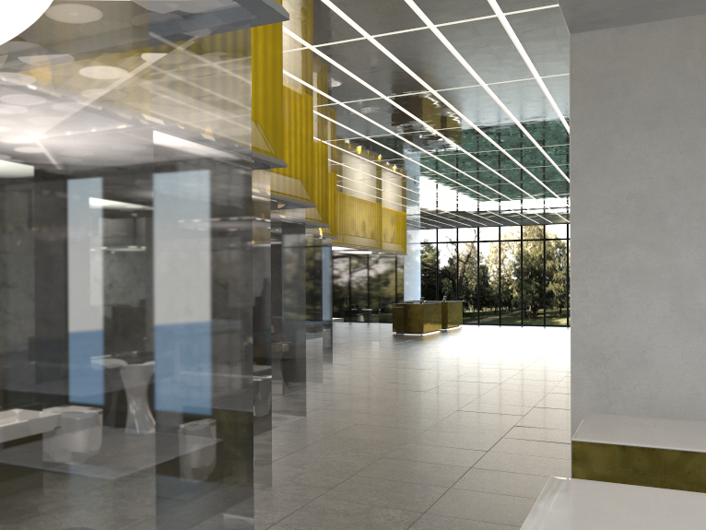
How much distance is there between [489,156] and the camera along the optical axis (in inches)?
891

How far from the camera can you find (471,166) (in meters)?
24.4

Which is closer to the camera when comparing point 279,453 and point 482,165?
point 279,453

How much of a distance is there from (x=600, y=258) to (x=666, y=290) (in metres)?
0.75

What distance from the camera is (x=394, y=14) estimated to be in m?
10.5

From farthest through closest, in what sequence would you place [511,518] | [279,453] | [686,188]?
1. [279,453]
2. [686,188]
3. [511,518]

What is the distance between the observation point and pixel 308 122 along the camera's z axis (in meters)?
14.5

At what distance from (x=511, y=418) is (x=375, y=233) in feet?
63.5

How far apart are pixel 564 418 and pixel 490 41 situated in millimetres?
6997

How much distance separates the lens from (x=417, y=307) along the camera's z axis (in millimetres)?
39773

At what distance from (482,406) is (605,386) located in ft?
22.4

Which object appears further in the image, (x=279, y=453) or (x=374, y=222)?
(x=374, y=222)

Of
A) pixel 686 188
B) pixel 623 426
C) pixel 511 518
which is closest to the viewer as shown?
pixel 623 426

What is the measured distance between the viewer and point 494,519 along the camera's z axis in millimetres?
8531

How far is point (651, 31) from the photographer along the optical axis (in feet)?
32.1

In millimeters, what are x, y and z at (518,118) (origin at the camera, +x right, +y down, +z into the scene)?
(3346, -3043, 17632)

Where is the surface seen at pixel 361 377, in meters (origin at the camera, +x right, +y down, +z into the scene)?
(0.18, 2.95, 21.04)

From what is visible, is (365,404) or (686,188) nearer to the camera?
(686,188)

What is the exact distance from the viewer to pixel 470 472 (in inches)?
419

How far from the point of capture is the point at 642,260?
9754mm

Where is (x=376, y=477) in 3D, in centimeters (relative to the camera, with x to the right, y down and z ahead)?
(27, 268, 1009)

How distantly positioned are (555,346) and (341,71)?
22503mm

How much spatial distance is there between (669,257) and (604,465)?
141 inches
